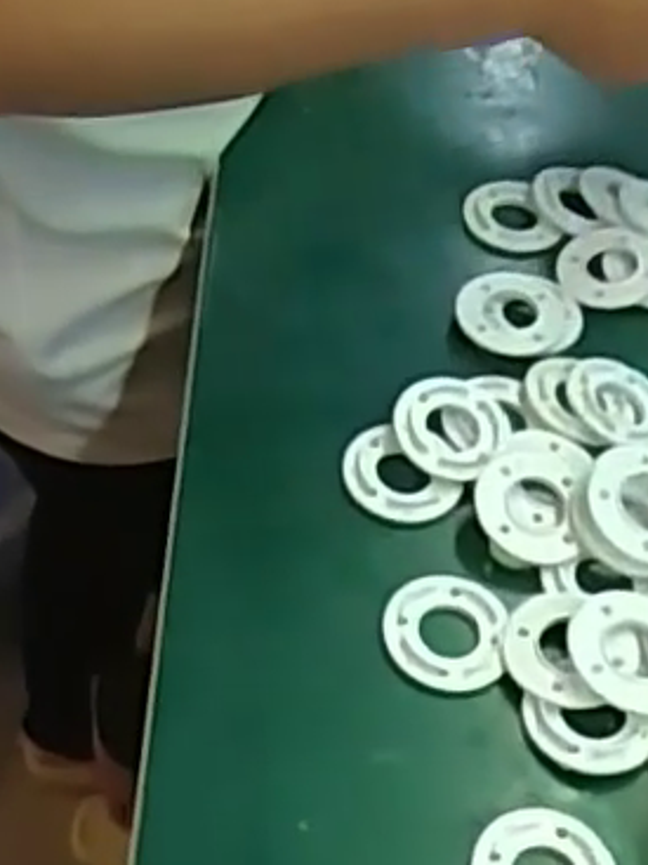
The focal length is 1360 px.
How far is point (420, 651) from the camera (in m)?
0.466
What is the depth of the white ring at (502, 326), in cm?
56.4
